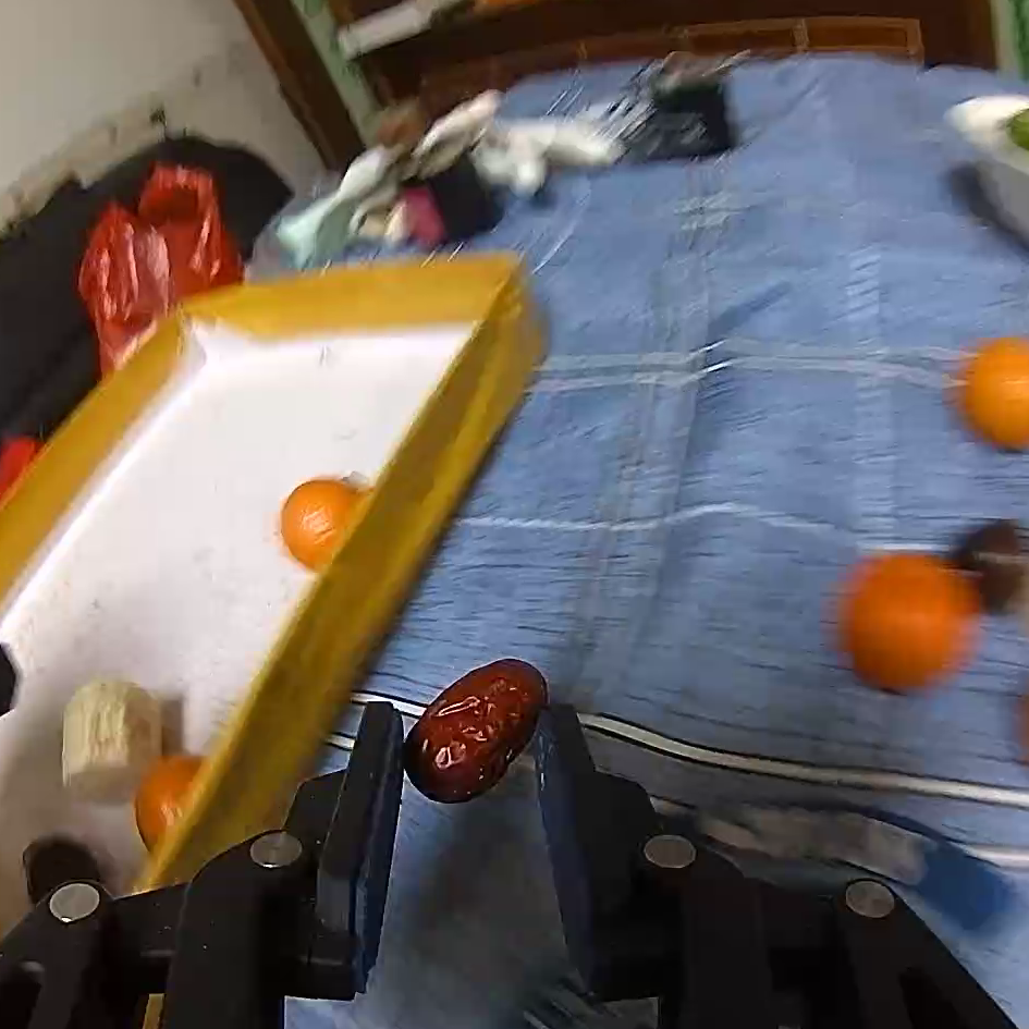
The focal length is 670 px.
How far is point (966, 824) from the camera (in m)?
0.11
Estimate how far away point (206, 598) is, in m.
0.24
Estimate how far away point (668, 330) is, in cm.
25.0
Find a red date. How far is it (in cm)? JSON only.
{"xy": [475, 743], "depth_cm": 11.0}
